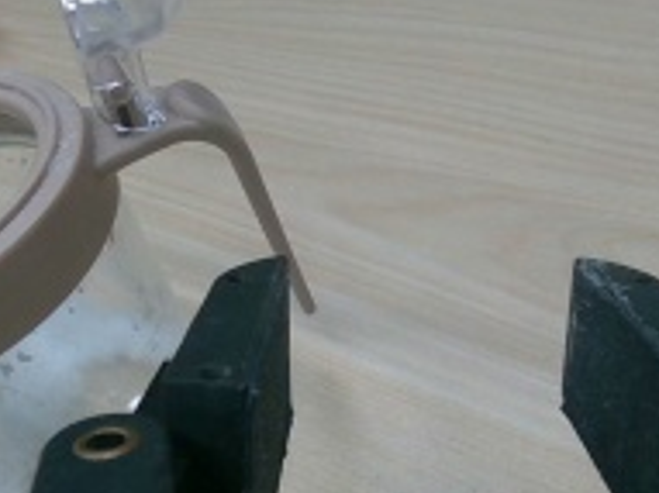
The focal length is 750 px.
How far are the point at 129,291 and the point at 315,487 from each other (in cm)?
6.9

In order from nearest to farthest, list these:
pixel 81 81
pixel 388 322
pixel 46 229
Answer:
pixel 46 229 → pixel 388 322 → pixel 81 81

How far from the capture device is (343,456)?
186 mm

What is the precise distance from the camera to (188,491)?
72mm

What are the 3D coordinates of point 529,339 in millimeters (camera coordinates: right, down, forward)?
(54, 25, 200)

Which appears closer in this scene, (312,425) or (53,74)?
(312,425)

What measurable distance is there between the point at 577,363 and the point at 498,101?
0.20 m

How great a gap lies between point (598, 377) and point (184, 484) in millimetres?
51

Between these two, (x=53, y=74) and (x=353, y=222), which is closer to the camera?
(x=353, y=222)

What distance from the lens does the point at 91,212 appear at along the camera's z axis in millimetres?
135

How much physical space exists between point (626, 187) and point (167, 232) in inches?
6.02

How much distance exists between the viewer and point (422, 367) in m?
0.20

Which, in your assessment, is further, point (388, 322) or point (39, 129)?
point (388, 322)

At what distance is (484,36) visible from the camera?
12.43 inches

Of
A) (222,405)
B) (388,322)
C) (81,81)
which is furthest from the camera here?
(81,81)

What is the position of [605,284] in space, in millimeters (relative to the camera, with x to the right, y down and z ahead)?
(34, 5, 90)

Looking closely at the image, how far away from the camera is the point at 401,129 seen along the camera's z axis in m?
0.28

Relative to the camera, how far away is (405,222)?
243 millimetres

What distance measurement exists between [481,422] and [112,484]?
136 millimetres

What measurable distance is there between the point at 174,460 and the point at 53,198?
7.0 cm

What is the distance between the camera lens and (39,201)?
4.99 inches

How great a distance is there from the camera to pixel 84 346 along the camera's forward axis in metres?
0.14

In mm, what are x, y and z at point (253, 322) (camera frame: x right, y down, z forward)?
(-8, 9, 84)
